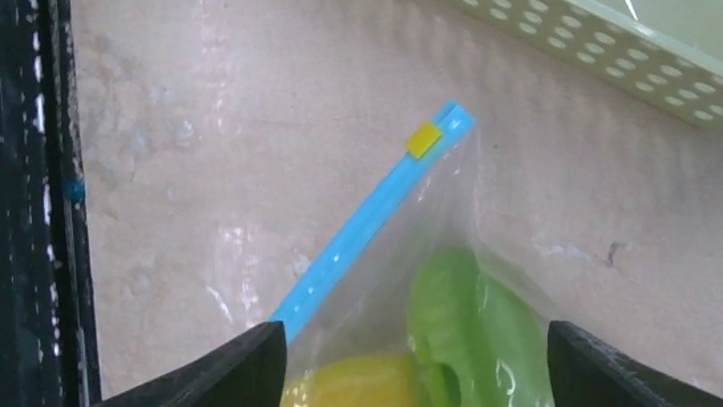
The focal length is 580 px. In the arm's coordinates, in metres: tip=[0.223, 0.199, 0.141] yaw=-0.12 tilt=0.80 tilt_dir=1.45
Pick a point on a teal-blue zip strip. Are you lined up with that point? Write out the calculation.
Teal-blue zip strip: pixel (303, 301)
Going straight down, the gripper lands at: (416, 289)
Offset right in the picture ≈ -0.045 m
Offset up in the picture ≈ -0.004 m
Picture right, in the arm's axes = (cos(yaw), sin(yaw)) = (cos(-0.12), sin(-0.12)) = (0.993, -0.120)
Picture up, in the arm's axes = (-sin(yaw), cos(yaw)) = (0.120, 0.993)
Move = offset right × picture right + offset up × picture up = -0.045 × (0.993, -0.120) + (-0.004) × (0.120, 0.993) = (-0.045, 0.001) m
Goal = tip + move = (0.223, 0.199) + (-0.045, 0.001) = (0.178, 0.200) m
Distance to move = √((-0.045)² + 0.001²) = 0.045 m
Lined up (within 0.02 m)? 0.045 ≥ 0.02, so no
